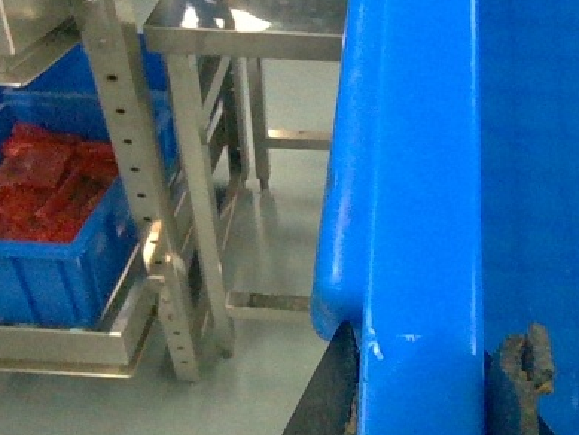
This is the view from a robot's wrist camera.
Q: Would you say the steel shelf rack near (139, 131) lies more than 200 centimetres from where the camera is? Yes or no?
A: no
Q: From this vantage point, how far off is the spot at pixel (97, 167)?
A: 115.0 centimetres
Q: What's the z-distance of the spot at pixel (210, 271) from the camera?
A: 107.4 centimetres
Q: What distance separates the spot at pixel (366, 389) from the camera?
A: 7.3 centimetres
Q: I'd like the distance from the camera to the spot at pixel (222, 315).
A: 114.4 centimetres
Q: Which has the lower depth value, the spot at pixel (439, 206) or the spot at pixel (237, 359)?
A: the spot at pixel (439, 206)
Q: Estimate how far from the lens the spot at pixel (210, 289) is.
A: 110.0 centimetres
Q: What distance is there between the spot at pixel (210, 289) and the steel shelf rack near (139, 131)?
A: 37.4 centimetres
